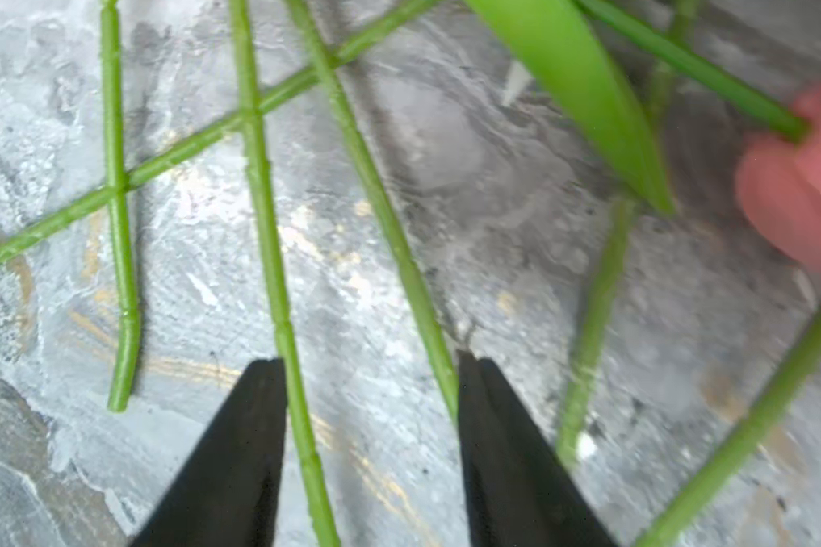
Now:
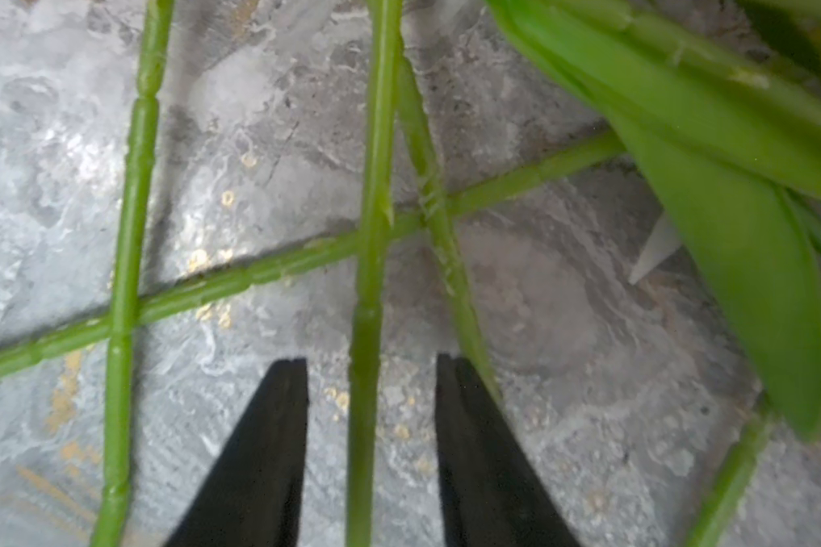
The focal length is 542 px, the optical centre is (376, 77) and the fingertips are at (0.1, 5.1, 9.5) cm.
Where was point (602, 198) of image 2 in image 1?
[468, 38]
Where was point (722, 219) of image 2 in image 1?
[512, 7]
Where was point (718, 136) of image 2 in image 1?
out of view
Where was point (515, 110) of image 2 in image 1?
out of view
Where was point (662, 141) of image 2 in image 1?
out of view
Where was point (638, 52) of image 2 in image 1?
out of view
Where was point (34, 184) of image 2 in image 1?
[56, 96]
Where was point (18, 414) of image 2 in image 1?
[64, 270]
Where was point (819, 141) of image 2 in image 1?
out of view
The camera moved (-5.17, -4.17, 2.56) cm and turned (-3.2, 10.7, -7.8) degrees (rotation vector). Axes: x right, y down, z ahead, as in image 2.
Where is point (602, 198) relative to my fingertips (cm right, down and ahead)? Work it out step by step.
Match in image 1: (468, 38)
Lens distortion: small
Corrected for the turn = (468, 38) rotated by (3.2, -10.7, 7.8) degrees = (373, 14)
Disparity in x = 373 - 602 = -229 px
Pixels from centre = 373 - 376 = -3 px
Depth = (focal length * move right - pixels from centre * move ahead) / disparity = (542 * (-5.17) - (-3) * 2.56) / (-229) = (-2802.14 - (-7.68)) / (-229) = -2794.46 / (-229) = 12.2 cm
Right of the camera = (x - centre x) * depth / focal length = (602 - 376) * 12.2 / 542 = 5.1 cm
Down from the camera = (y - centre y) * depth / focal length = (198 - 77) * 12.2 / 542 = 2.7 cm
From the fingertips = (right, down, depth) - fingertips = (5.1, 2.7, 12.2) - (0.1, 5.1, 9.5) = (5.0, -2.4, 2.7) cm
Is that point where the fingertips would close? no
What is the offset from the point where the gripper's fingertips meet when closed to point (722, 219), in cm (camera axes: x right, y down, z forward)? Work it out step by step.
Match in image 1: (512, 7)
Lens distortion: small
Corrected for the turn = (512, 7) rotated by (3.2, -10.7, 7.8) degrees = (419, -9)
Disparity in x = 419 - 722 = -303 px
Pixels from centre = 419 - 376 = 43 px
Depth = (focal length * move right - pixels from centre * move ahead) / disparity = (542 * (-5.17) - 43 * 2.56) / (-303) = (-2802.14 - 110.08) / (-303) = -2912.22 / (-303) = 9.6 cm
Right of the camera = (x - centre x) * depth / focal length = (722 - 376) * 9.6 / 542 = 6.1 cm
Down from the camera = (y - centre y) * depth / focal length = (219 - 77) * 9.6 / 542 = 2.5 cm
From the fingertips = (right, down, depth) - fingertips = (6.1, 2.5, 9.6) - (0.1, 5.1, 9.5) = (6.0, -2.6, 0.1) cm
Is that point where the fingertips would close? no
